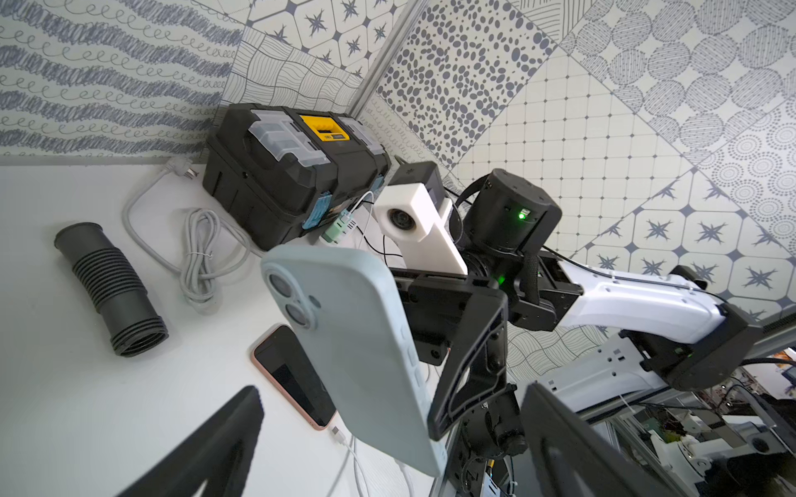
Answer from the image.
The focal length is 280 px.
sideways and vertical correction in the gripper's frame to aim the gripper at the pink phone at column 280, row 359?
Left by 16.8 cm; down by 24.7 cm
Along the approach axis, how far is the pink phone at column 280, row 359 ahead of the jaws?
23.6 cm
